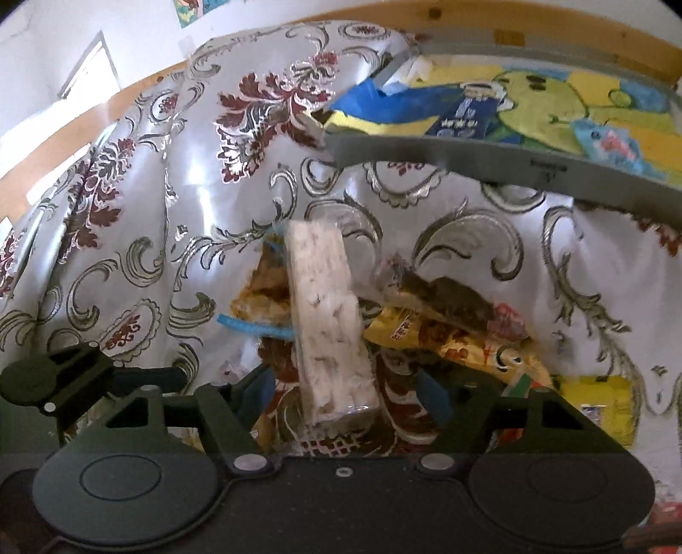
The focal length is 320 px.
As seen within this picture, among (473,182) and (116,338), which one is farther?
(116,338)

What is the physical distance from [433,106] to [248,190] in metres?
0.199

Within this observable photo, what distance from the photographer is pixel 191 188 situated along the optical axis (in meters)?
0.262

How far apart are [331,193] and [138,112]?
339 mm

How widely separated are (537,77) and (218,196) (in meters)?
0.376

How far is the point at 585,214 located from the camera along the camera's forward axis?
0.147 metres

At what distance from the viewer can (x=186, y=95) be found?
28.9 cm

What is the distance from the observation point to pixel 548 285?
15.8cm

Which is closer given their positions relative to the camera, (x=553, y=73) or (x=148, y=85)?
(x=553, y=73)

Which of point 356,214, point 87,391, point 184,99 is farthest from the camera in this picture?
point 184,99

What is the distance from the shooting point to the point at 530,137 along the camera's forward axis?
201 millimetres

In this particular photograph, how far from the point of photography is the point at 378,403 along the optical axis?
154 mm

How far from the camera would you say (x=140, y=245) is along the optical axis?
0.877 ft

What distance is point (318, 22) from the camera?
31.4 cm

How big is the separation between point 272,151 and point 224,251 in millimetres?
95

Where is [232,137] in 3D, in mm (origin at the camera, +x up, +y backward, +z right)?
(161, -285, -116)

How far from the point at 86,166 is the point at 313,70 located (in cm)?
28.8

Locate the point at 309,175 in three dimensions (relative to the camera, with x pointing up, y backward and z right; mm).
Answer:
(89, -227, -26)

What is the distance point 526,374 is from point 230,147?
0.316m

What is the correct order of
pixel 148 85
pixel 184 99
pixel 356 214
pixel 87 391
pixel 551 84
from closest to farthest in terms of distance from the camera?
pixel 87 391 < pixel 356 214 < pixel 551 84 < pixel 184 99 < pixel 148 85

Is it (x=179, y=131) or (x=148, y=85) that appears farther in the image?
(x=148, y=85)

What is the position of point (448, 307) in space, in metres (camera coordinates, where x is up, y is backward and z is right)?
(-0.007, -0.156, 0.053)

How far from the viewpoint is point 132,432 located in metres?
0.057
